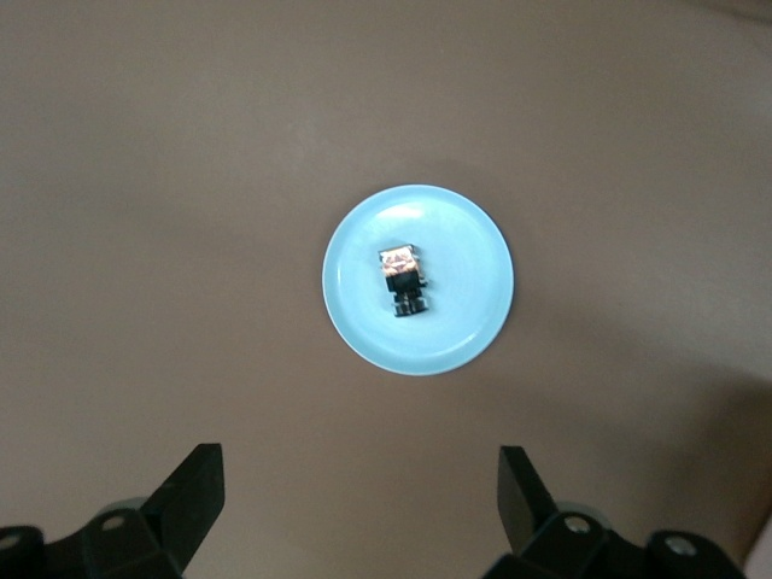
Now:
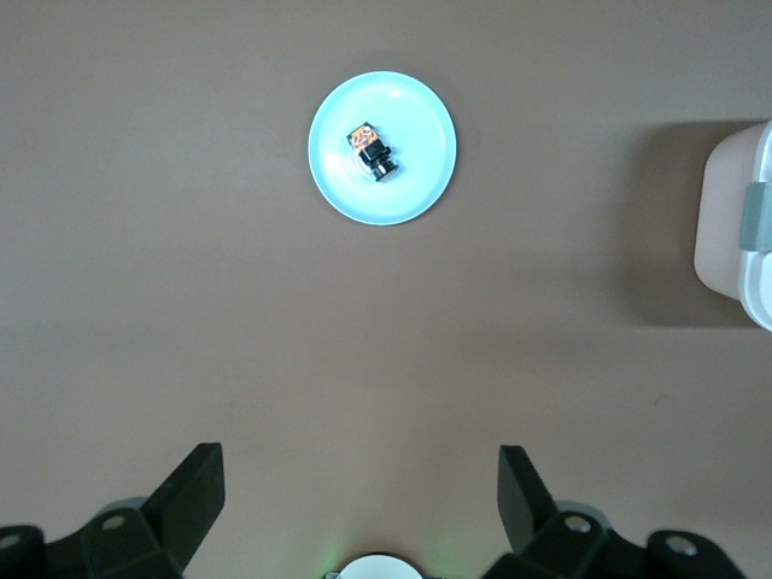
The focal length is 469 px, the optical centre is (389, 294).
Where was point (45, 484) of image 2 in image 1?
out of view
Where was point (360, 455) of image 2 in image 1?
out of view
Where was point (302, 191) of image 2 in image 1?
[305, 286]
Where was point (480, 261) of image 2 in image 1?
[484, 450]
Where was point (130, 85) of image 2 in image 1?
[154, 88]
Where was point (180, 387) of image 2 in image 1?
[84, 444]
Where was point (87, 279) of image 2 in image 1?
[25, 283]
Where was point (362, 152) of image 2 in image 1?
[392, 278]
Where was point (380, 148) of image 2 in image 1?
[415, 282]
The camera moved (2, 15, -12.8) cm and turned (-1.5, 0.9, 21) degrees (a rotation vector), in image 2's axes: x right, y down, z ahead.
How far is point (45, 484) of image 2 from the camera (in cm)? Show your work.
Same point in image 1: out of view, so can't triangulate
Depth: about 73.0 cm
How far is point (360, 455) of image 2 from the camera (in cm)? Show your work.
Same point in image 1: out of view, so can't triangulate
Depth: about 68.5 cm
